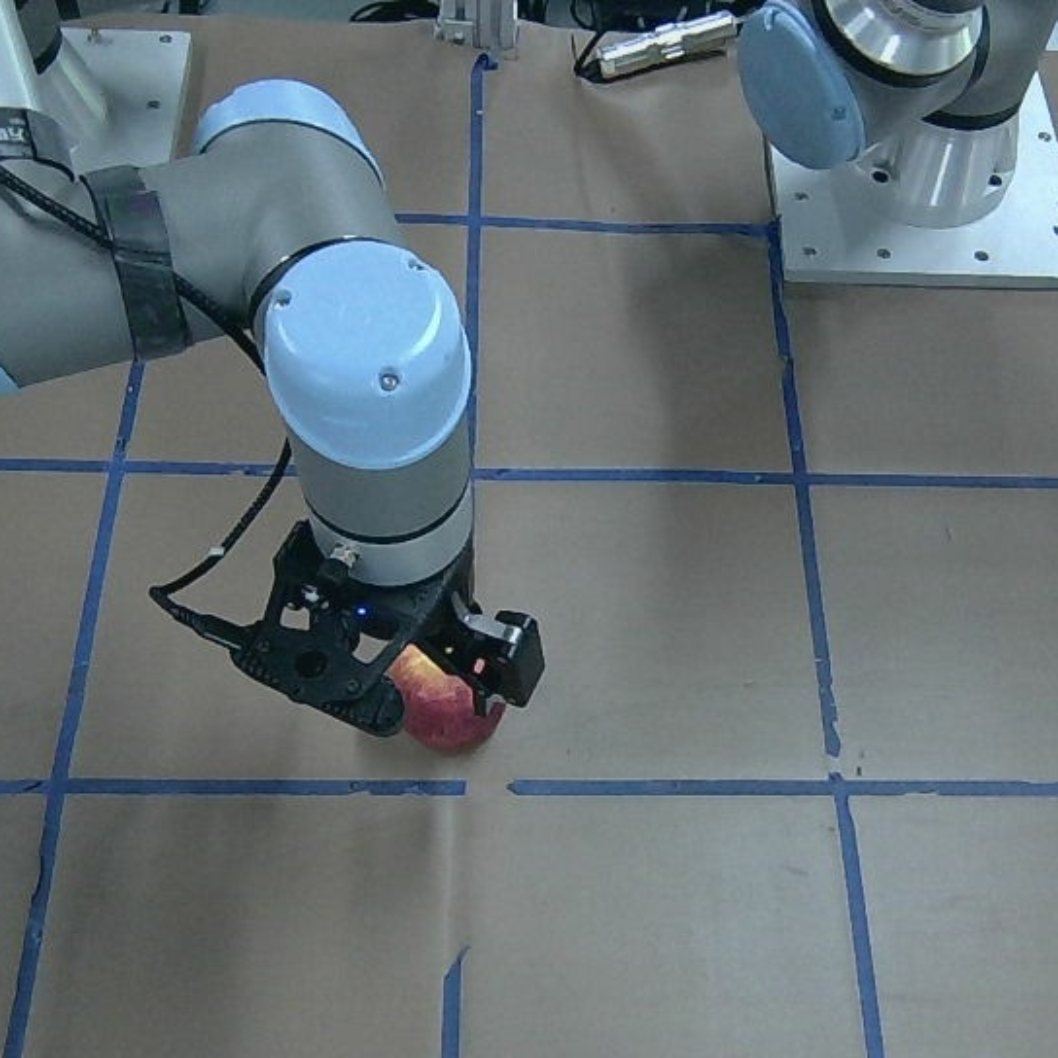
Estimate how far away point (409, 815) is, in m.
0.840
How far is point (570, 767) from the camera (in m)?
0.861
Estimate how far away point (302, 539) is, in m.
0.711
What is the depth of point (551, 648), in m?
0.904
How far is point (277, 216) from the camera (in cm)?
55.3
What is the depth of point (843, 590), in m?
0.938
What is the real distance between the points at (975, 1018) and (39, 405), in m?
0.757
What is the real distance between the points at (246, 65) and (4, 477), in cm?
44.6
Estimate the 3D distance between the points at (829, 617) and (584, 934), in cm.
27.7
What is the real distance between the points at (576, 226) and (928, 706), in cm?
48.1
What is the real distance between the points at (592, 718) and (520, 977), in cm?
17.1
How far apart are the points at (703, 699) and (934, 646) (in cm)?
16.4
